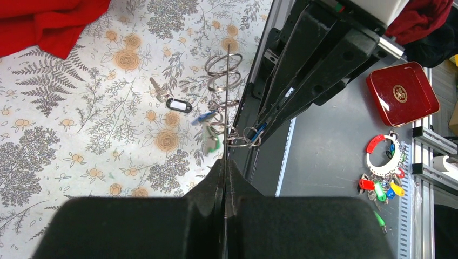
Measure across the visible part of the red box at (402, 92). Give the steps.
Physical span ≈ 17.3 cm
Edge pixels: (392, 66), (414, 121)
Apparent span = √((414 − 392)² + (121 − 66)²) = 59 px
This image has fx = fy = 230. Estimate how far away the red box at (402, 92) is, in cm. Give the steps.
Distance = focal length × physical span / apparent span = 230 × 17.3 / 59 = 67.4 cm
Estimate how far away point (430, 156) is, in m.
0.661
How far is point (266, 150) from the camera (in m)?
0.486
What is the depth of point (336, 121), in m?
0.574
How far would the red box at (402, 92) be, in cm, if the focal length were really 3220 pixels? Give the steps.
Distance = focal length × physical span / apparent span = 3220 × 17.3 / 59 = 944.2 cm
